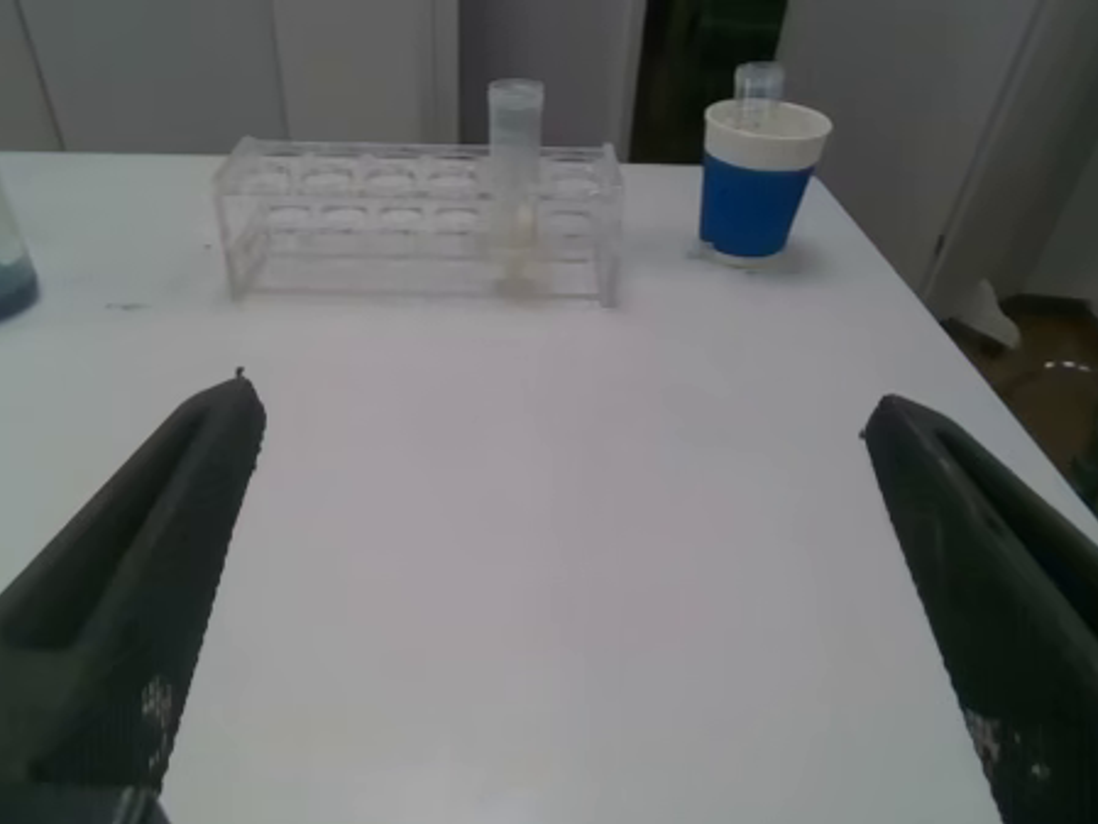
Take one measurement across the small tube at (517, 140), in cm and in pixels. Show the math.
Actual size ≈ 9.7 cm
Endpoints: (517, 79), (517, 253)
Apparent size = 253 − 79 = 174 px
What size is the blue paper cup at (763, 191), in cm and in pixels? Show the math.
Actual size ≈ 9.4 cm
Endpoints: (759, 259), (769, 113)
Apparent size = √((769 − 759)² + (259 − 113)²) = 146 px
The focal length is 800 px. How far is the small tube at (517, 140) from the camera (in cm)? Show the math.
Depth = focal length × actual size ÷ apparent size = 800 × 9.7 ÷ 174 = 44.6 cm
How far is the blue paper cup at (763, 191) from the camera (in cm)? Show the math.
Depth = focal length × actual size ÷ apparent size = 800 × 9.4 ÷ 146 = 51.5 cm
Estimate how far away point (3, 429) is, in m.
0.388
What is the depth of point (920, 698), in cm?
28.2
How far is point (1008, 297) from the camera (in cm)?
187.1
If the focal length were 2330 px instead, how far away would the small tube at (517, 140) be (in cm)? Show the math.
Depth = focal length × actual size ÷ apparent size = 2330 × 9.7 ÷ 174 = 129.9 cm
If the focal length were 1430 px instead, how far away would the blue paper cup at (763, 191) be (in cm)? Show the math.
Depth = focal length × actual size ÷ apparent size = 1430 × 9.4 ÷ 146 = 92.1 cm
